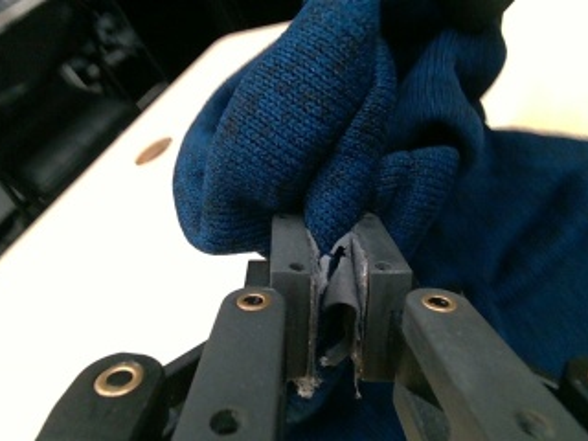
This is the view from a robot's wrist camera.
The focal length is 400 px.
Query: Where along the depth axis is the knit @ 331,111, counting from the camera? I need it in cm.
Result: 9.0 cm
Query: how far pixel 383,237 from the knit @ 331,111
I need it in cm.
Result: 3.1 cm
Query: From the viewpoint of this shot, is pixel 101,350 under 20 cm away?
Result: No
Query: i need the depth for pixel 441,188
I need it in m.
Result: 0.109 m
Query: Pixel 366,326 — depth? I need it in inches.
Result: 3.2 in
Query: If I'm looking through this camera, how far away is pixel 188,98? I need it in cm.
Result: 48.2 cm
